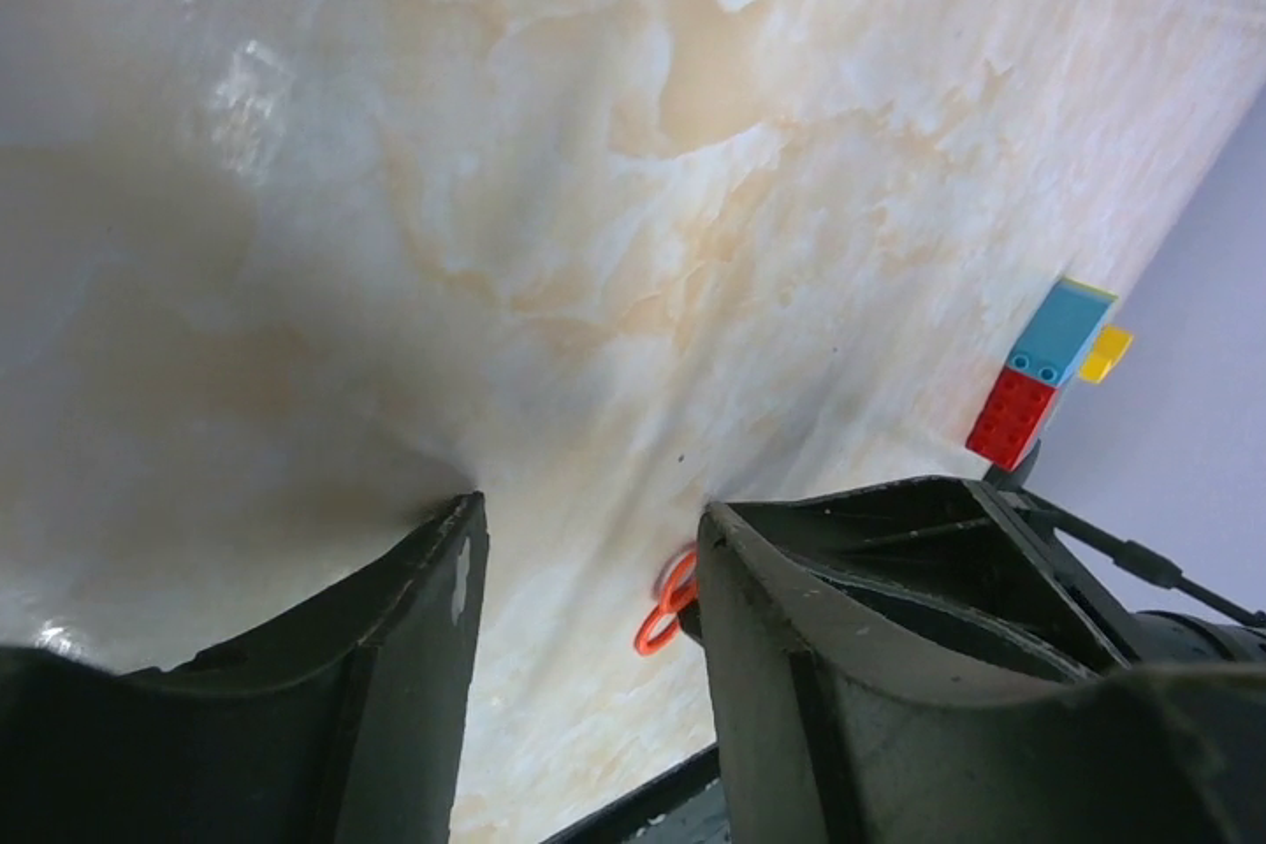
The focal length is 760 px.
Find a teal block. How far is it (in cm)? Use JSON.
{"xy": [1052, 347], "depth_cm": 44.7}
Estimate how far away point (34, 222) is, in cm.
7.6
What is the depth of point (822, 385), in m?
0.258
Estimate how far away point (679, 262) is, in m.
0.162
